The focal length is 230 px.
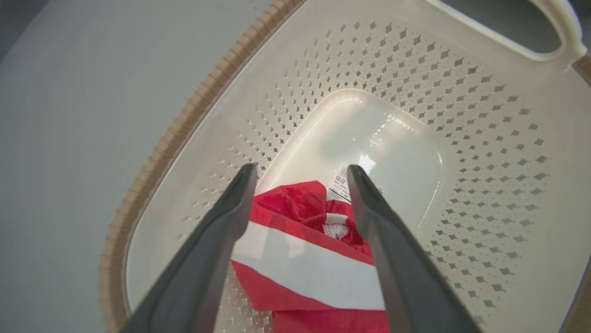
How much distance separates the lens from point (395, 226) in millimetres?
73

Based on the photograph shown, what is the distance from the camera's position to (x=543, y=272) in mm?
135

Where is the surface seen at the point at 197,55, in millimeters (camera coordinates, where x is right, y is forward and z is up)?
(-142, 326, 153)

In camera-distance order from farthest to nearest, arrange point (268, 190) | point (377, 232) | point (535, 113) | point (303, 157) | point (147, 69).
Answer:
1. point (147, 69)
2. point (303, 157)
3. point (268, 190)
4. point (535, 113)
5. point (377, 232)

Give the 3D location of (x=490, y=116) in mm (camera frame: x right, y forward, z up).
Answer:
(179, 203, 40)

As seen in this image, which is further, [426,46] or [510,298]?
[426,46]

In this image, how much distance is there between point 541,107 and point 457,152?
100mm

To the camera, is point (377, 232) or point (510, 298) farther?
point (510, 298)

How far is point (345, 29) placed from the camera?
0.19m

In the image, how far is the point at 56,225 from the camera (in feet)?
0.98

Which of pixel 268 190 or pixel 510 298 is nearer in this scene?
pixel 510 298

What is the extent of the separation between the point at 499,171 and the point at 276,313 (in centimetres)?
23.7

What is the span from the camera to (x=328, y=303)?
0.17 metres

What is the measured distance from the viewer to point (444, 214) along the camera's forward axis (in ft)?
0.83

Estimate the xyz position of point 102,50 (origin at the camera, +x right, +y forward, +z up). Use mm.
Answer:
(-302, 339, 173)

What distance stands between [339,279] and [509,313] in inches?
4.46

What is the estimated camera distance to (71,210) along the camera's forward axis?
0.986ft

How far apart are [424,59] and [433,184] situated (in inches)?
5.79

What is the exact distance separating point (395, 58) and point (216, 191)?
0.670 feet

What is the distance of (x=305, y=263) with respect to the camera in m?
0.19

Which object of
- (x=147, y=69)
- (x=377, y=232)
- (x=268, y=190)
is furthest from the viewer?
(x=147, y=69)

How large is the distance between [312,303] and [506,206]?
18.3 centimetres

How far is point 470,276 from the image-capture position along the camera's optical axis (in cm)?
18.3
